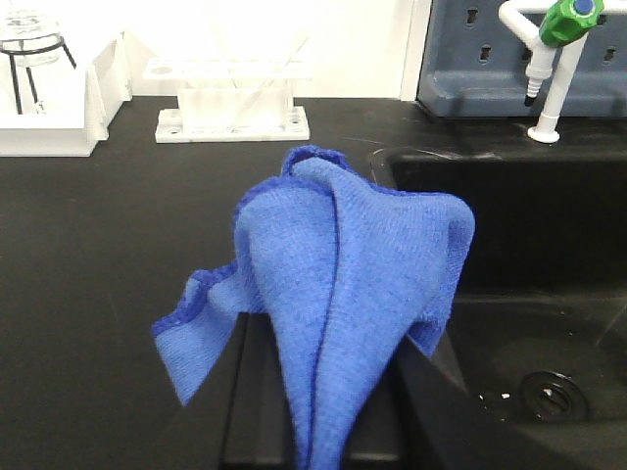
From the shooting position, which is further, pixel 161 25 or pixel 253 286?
pixel 161 25

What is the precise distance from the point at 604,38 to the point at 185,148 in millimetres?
675

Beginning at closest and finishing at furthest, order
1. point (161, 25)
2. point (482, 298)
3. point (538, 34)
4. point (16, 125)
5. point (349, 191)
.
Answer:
point (349, 191)
point (538, 34)
point (16, 125)
point (161, 25)
point (482, 298)

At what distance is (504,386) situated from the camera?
2.373ft

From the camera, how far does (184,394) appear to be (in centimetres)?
16.5

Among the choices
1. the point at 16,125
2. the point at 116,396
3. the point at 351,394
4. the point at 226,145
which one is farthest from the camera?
the point at 226,145

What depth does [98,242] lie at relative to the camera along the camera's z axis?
1.670 feet

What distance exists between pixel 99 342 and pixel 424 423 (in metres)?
0.390

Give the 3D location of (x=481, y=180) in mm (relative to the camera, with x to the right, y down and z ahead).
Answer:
(242, -56, 701)

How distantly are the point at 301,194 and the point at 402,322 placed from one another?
0.122 feet

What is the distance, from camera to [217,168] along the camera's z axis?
0.635m

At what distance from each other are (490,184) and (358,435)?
2.212ft

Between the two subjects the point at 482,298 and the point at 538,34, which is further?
the point at 482,298

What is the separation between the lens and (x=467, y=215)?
0.442 ft

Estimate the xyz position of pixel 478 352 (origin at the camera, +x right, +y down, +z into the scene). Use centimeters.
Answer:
(25.8, 20.9, 76.3)

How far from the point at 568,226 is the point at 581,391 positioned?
0.243m

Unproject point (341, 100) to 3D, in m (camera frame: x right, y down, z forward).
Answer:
(0.048, -0.202, 0.825)

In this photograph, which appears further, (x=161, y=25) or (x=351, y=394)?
(x=161, y=25)

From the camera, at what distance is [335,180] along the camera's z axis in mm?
119

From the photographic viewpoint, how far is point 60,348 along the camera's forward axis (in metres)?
0.400

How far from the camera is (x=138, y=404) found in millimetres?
362

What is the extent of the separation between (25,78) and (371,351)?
68.6 centimetres

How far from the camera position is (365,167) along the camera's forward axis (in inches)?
25.67
